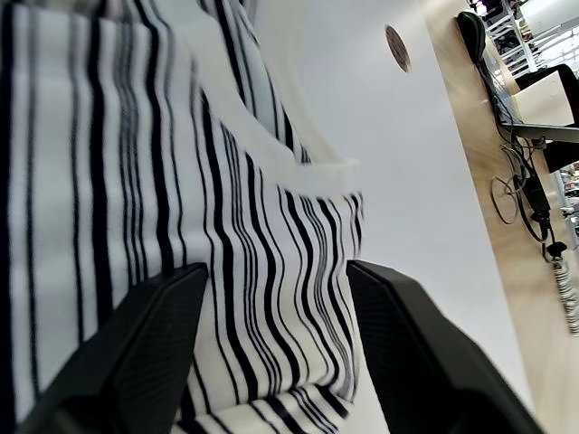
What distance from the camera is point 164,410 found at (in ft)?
0.229

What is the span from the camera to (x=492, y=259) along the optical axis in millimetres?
341

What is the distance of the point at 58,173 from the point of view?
83mm

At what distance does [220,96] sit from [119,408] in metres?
0.117

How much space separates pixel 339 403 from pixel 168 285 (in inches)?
4.05

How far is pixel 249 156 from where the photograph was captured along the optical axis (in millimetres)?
125

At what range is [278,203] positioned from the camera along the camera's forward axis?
0.132m

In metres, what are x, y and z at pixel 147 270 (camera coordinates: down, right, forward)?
(0.012, -0.047, 0.091)

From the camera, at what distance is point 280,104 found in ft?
0.472

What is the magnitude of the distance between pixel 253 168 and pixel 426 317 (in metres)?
0.093

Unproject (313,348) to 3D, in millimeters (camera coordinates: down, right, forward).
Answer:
(52, 12, 126)

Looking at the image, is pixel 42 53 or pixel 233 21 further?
pixel 233 21

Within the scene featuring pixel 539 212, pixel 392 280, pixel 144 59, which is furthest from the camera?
pixel 539 212

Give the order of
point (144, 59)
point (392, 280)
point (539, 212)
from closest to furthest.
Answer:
1. point (392, 280)
2. point (144, 59)
3. point (539, 212)

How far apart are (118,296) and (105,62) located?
8.1cm

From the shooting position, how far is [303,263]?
0.133 m

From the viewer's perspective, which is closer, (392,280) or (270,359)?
(392,280)

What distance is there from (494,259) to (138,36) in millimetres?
417

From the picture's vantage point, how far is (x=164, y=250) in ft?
0.315

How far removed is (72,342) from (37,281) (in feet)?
0.064

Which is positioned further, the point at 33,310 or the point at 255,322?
the point at 255,322

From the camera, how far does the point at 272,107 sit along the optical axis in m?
0.140

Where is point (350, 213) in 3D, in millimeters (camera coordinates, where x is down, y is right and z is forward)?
(-13, 39, 169)
